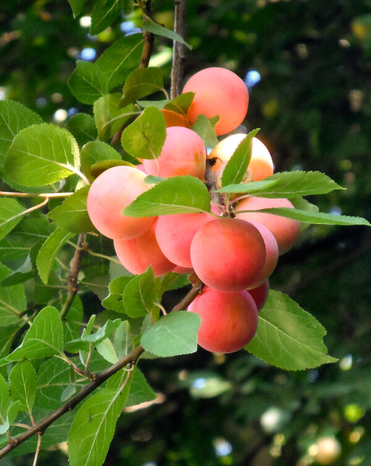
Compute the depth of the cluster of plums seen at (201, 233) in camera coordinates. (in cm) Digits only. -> 38.6
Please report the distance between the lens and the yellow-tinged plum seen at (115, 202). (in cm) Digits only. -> 40.0
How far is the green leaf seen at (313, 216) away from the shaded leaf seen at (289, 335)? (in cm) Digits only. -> 11.7
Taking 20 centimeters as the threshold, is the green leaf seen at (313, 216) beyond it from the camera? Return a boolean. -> True
